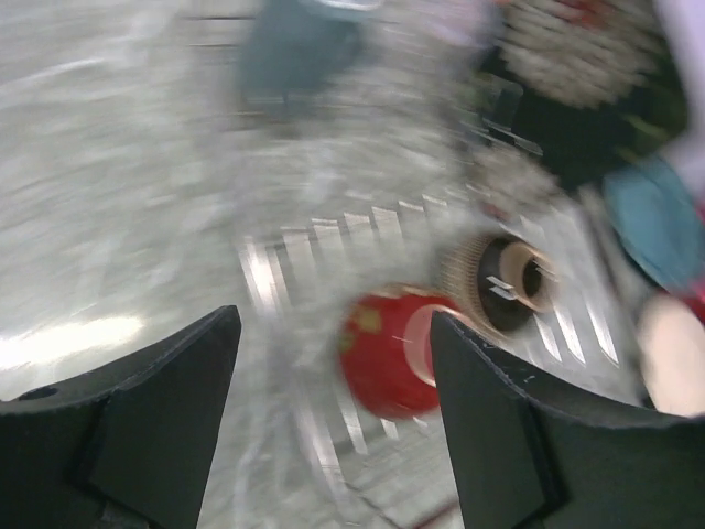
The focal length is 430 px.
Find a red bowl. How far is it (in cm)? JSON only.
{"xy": [386, 344], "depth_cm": 30.1}
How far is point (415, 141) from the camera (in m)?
0.460
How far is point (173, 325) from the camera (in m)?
0.323
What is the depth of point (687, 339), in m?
0.587
